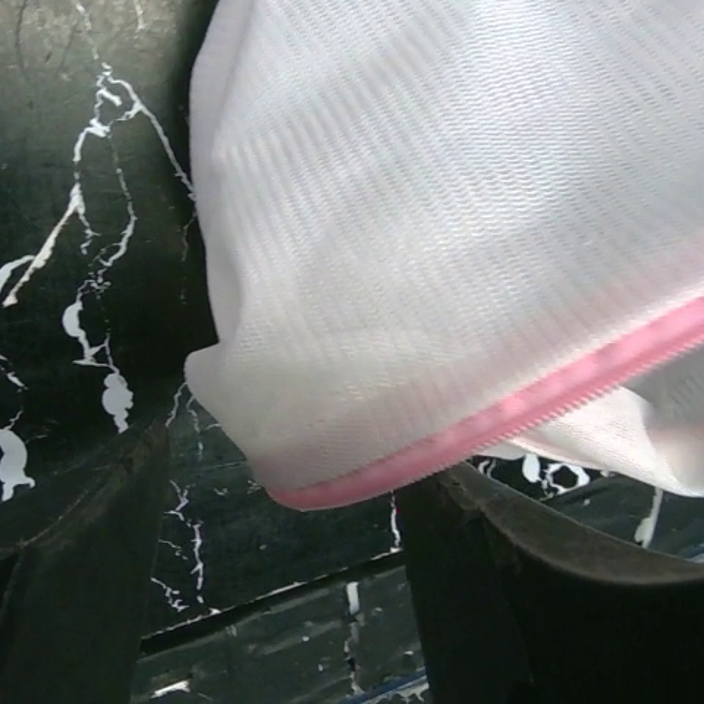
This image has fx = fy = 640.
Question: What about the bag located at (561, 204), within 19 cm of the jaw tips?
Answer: yes

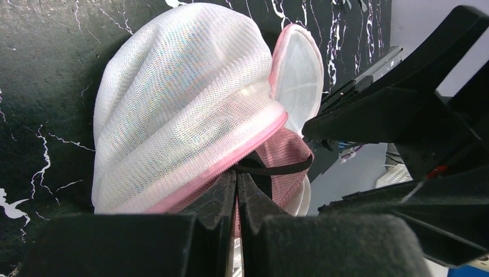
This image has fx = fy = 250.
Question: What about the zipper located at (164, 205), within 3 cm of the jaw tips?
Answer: no

